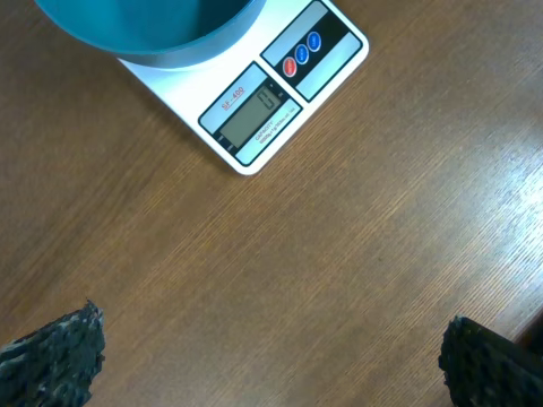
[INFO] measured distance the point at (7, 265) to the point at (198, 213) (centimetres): 17.1
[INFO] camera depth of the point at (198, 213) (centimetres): 31.2
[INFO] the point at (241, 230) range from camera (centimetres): 30.9
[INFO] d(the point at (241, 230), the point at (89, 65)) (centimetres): 19.9
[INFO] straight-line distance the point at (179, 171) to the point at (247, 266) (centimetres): 9.9
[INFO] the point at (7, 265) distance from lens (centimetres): 31.6
